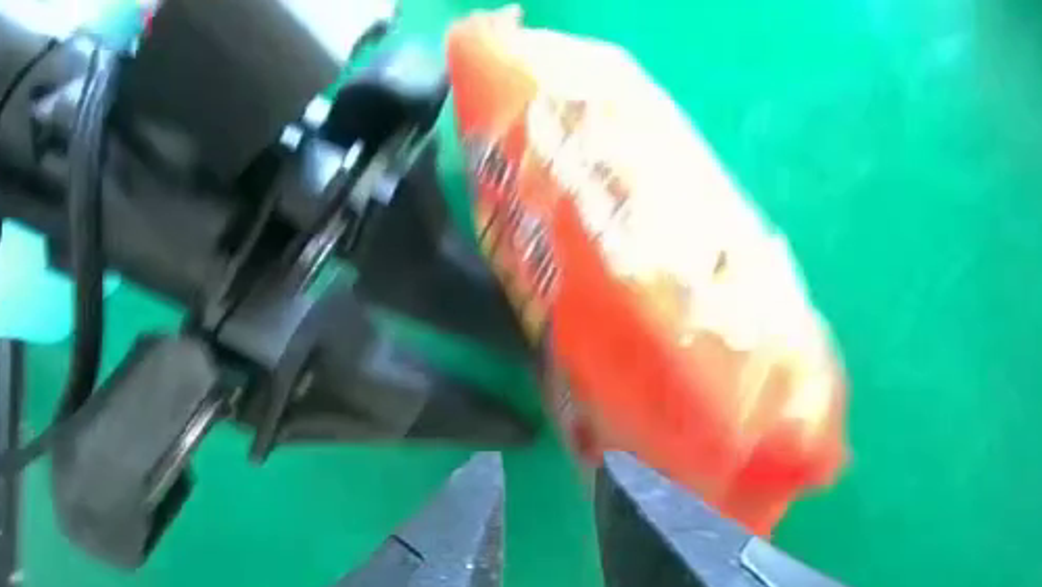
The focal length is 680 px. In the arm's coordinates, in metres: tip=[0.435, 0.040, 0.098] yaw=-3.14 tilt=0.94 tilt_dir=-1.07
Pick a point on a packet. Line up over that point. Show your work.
Packet: pixel (640, 260)
Spot straight below the gripper: (734, 571)
Gap right in the picture ≈ 0.013 m (measured in the arm's xy plane; from this camera angle, the point appears left of the landing spot)
Gap up in the picture ≈ 0.044 m
Picture right, in the arm's axes = (cos(yaw), sin(yaw)) = (cos(-3.14), sin(-3.14)) = (-1.000, -0.002)
Picture up, in the arm's axes = (-sin(yaw), cos(yaw)) = (0.002, -1.000)
Move = gap right × picture right + gap up × picture up = 0.013 × (-1.000, -0.002) + 0.044 × (0.002, -1.000) = (-0.013, -0.044) m
Target = tip + move = (0.435, 0.040) + (-0.013, -0.044) = (0.422, -0.004) m
Length of the move = √((-0.013)² + (-0.044)²) = 0.046 m
Lined up to begin with (within 0.02 m)? 0.046 ≥ 0.02, so no
